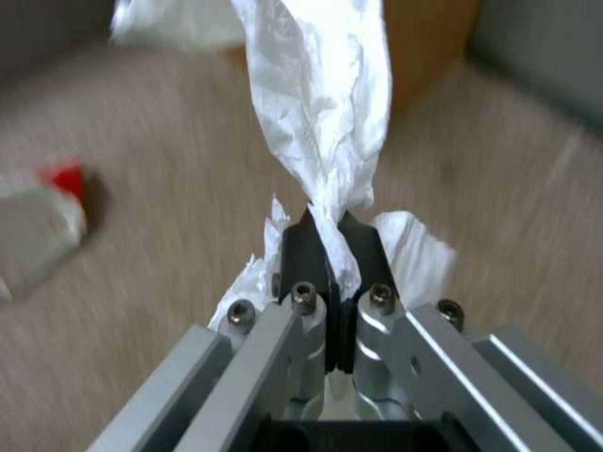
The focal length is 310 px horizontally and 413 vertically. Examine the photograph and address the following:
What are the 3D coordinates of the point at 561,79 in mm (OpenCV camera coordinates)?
(363, -155, 420)

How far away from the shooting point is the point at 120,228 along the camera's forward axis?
1.106 ft

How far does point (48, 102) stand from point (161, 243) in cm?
29.1

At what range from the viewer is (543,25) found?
416 millimetres

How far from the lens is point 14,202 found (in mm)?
295

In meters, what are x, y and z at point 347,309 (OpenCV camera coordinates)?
(0.016, 0.021, 0.104)

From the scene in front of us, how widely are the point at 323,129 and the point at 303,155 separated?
1.3 centimetres

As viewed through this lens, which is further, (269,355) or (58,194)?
(58,194)

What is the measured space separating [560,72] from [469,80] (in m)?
0.12

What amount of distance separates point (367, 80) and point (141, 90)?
1.380 ft

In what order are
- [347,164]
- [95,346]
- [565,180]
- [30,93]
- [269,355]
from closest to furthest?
[269,355] < [347,164] < [95,346] < [565,180] < [30,93]

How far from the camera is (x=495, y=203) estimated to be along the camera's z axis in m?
0.33

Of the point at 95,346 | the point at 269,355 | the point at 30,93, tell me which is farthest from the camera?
the point at 30,93

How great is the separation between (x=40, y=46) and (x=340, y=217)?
623 mm

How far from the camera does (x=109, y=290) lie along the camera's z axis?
0.30 metres

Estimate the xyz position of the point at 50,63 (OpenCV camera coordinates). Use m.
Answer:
(-0.403, -0.199, 0.487)

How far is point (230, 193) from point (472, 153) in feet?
0.96

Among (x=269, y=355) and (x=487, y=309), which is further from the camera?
(x=487, y=309)

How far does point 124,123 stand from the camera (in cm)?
41.5

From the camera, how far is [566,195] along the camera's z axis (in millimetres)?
336

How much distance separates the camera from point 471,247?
12.27 inches

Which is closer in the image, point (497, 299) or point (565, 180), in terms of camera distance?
point (497, 299)

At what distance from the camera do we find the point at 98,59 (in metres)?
0.49
